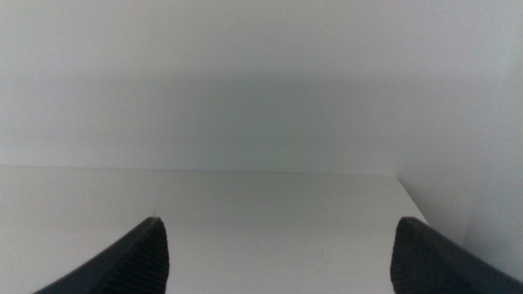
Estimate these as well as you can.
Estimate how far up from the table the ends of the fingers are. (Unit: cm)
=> 21.6 centimeters
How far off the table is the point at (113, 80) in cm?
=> 15.8 centimeters
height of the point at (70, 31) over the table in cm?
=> 23.5 centimeters
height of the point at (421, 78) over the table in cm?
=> 17.9 centimeters
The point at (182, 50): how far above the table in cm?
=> 21.3 centimeters
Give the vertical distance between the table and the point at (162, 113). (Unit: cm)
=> 10.3 centimeters
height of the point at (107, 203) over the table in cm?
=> 0.0 centimeters
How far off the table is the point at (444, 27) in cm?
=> 26.0 centimeters
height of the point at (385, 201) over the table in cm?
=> 0.0 centimeters
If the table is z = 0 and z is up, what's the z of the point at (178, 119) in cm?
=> 9.3 centimeters
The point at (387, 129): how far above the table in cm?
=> 8.9 centimeters
